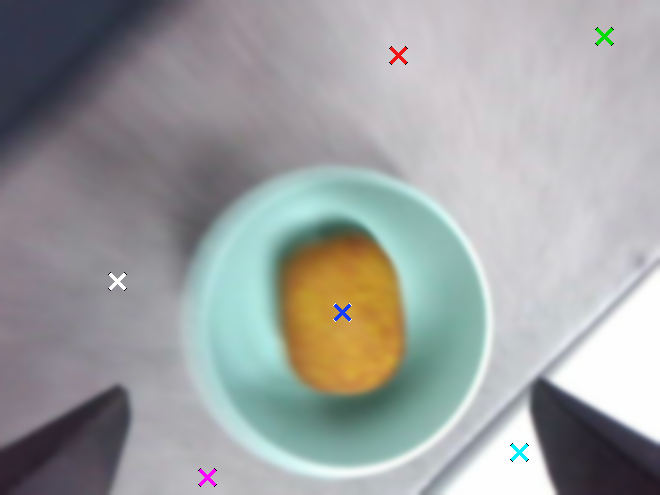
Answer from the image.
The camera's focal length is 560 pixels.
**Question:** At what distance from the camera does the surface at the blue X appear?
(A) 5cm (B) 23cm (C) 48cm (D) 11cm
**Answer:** (B)

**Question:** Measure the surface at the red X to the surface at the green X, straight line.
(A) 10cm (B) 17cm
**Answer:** (A)

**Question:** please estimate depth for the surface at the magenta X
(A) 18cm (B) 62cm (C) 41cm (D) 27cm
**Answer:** (D)

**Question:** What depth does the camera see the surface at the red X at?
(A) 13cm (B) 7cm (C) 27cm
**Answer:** (C)

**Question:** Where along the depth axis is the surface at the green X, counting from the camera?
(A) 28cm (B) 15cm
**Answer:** (A)

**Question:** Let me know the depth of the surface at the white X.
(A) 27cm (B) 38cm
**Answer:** (A)

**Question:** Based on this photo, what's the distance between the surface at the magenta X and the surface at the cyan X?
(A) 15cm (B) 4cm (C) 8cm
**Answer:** (A)

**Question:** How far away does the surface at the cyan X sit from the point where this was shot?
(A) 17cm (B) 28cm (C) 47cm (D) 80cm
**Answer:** (B)

